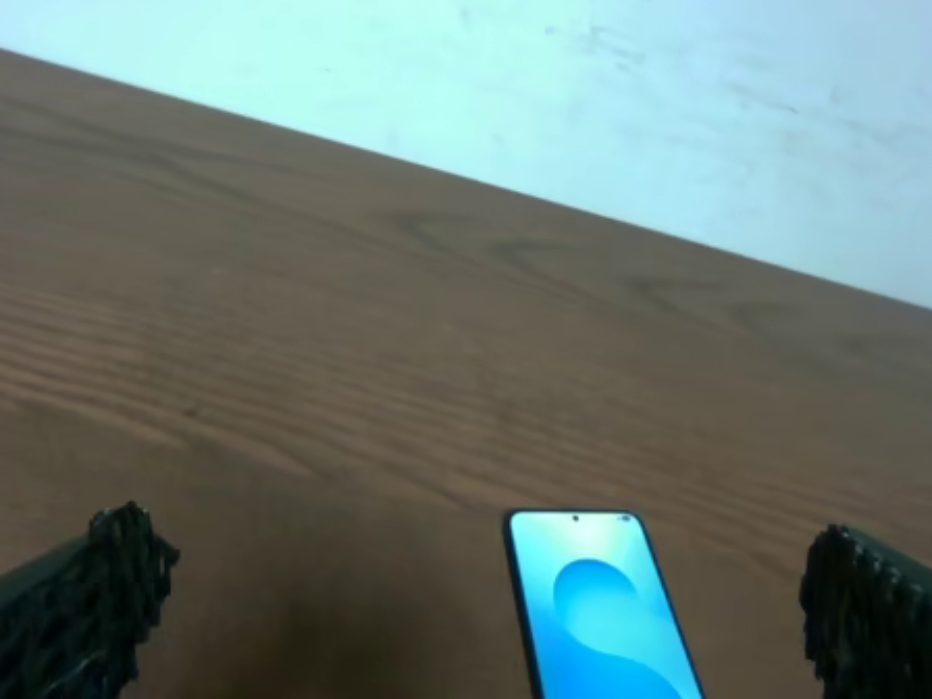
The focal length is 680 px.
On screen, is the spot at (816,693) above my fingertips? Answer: No
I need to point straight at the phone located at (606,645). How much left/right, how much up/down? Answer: Right: 5.4 centimetres; down: 18.5 centimetres
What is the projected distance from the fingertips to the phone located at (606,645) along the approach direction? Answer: 13.3 centimetres
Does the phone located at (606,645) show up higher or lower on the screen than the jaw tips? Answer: Lower
